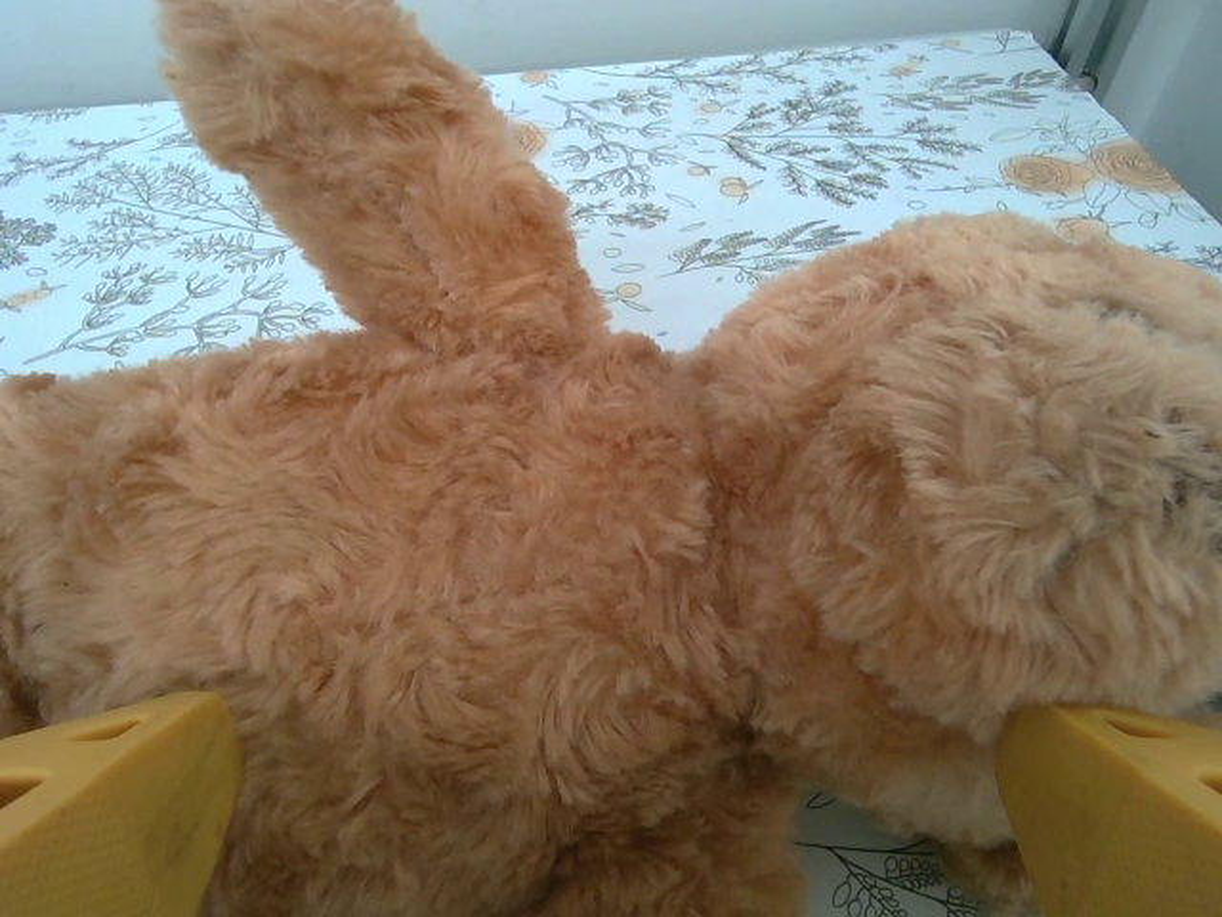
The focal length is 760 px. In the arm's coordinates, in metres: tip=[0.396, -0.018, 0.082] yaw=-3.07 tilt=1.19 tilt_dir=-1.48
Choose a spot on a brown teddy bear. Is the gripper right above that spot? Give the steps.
Brown teddy bear: pixel (573, 535)
Going straight down, the gripper lands at: (617, 731)
Error right in the image ≈ -0.004 m
Error up in the image ≈ 0.021 m
Image right, in the arm's axes = (cos(yaw), sin(yaw)) = (cos(-3.07), sin(-3.07)) = (-0.997, -0.072)
Image up, in the arm's axes = (-sin(yaw), cos(yaw)) = (0.072, -0.997)
Move = error right × image right + error up × image up = -0.004 × (-0.997, -0.072) + 0.021 × (0.072, -0.997) = (0.005, -0.021) m
New position = tip + move = (0.396, -0.018) + (0.005, -0.021) = (0.401, -0.039) m
Length of the move = √(0.005² + (-0.021)²) = 0.022 m
Lined up (within 0.02 m)? 0.022 ≥ 0.02, so no
